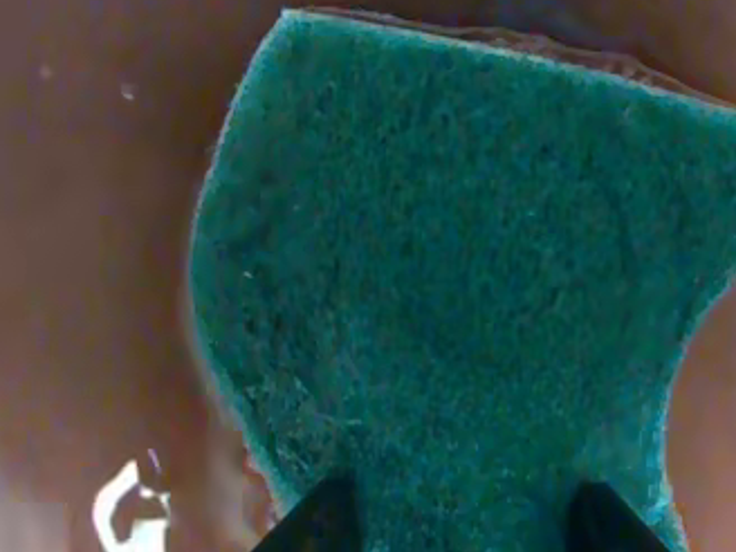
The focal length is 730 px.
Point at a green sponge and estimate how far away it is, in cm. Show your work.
Pixel: (490, 214)
Edges: (192, 264), (663, 425)
Apparent span = √((663 − 192)² + (425 − 264)²) = 498 px
Real span ≈ 5.9 cm
Distance = focal length × real span / apparent span = 730 × 5.9 / 498 = 8.6 cm
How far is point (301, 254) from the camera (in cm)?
8.3
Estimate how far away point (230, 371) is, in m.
0.086
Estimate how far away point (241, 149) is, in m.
0.083
